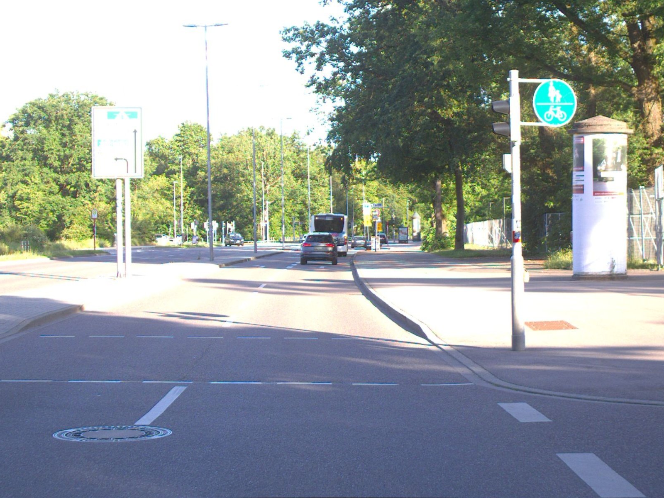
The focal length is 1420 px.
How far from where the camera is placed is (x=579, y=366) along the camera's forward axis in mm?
15643

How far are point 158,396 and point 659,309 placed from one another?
43.0 feet

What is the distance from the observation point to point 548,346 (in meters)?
18.5

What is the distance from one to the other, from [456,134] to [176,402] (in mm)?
62204

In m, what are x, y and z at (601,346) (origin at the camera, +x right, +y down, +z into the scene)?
(3.43, 1.24, 18.08)

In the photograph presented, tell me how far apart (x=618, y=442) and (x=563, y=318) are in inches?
508

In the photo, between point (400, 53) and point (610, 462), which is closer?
point (610, 462)

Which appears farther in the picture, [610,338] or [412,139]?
[412,139]

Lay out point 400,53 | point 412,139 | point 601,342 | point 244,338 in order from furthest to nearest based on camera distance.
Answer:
point 412,139 > point 400,53 > point 244,338 > point 601,342

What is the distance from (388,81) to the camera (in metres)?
71.5

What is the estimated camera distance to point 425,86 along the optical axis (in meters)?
69.6

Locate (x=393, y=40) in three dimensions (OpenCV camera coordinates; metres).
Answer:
(3.25, -10.92, 75.00)

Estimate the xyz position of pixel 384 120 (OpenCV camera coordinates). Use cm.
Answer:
(263, -634, 7090)

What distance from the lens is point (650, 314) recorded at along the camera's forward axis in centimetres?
2289

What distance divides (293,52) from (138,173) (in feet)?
99.5

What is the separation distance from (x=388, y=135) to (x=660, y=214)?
27.1m

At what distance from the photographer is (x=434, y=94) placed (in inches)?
2693

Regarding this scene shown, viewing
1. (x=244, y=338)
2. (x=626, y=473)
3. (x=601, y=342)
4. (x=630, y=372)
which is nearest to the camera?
(x=626, y=473)

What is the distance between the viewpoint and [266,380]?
14611 millimetres

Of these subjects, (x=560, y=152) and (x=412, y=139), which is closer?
(x=560, y=152)

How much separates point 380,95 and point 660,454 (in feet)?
214

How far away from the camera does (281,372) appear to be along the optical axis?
15565 mm

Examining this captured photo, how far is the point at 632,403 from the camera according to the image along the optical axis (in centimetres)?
1224
